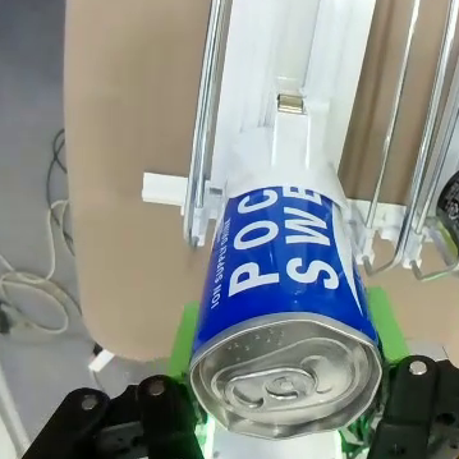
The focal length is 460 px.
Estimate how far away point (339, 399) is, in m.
0.114
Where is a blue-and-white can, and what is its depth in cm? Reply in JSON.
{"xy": [287, 362], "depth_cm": 10.9}
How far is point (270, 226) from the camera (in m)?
0.136
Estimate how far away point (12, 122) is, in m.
1.154
